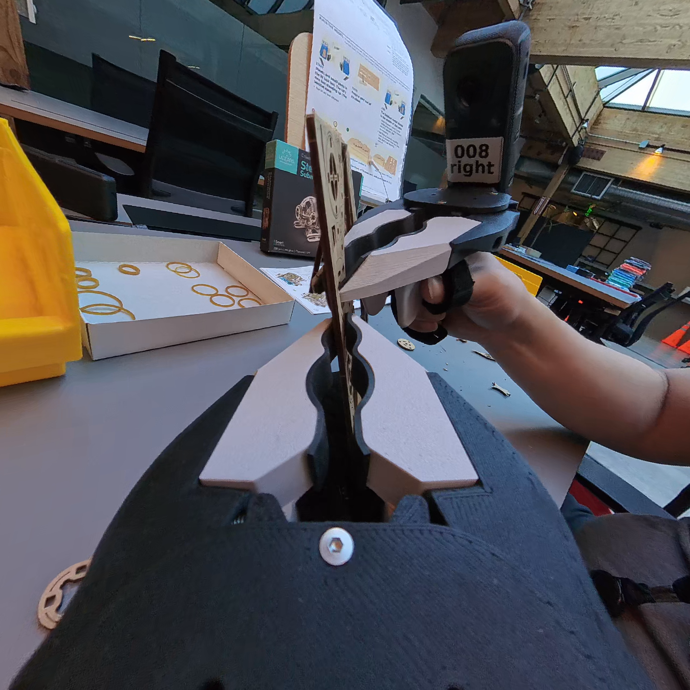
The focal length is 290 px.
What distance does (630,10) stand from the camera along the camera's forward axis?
10.007ft

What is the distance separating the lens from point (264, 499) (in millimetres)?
60

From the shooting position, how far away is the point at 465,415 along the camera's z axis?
0.080m

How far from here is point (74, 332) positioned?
0.536 ft

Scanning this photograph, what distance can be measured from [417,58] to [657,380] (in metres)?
6.193

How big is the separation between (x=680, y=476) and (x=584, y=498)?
232.0 cm

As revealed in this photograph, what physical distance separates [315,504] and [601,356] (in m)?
0.319

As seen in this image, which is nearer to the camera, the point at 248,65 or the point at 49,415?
the point at 49,415

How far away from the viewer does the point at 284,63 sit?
3.494 metres

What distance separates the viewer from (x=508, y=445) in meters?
0.072

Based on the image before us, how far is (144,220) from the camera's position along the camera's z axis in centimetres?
46.4

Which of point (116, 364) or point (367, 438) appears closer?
point (367, 438)

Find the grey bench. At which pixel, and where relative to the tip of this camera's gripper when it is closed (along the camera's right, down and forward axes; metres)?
[156, 403], offset (-0.128, 0.054, 0.046)

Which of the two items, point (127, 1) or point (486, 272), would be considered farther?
point (127, 1)

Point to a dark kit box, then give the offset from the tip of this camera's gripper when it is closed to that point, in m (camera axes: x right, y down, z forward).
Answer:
(291, 201), offset (-0.092, -0.233, 0.347)

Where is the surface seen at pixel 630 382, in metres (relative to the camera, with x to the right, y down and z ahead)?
(0.292, 0.038, 0.296)

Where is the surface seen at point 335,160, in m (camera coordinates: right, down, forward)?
(-0.004, -0.072, 0.112)

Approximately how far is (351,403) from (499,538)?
99 millimetres

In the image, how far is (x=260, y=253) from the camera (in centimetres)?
51.2
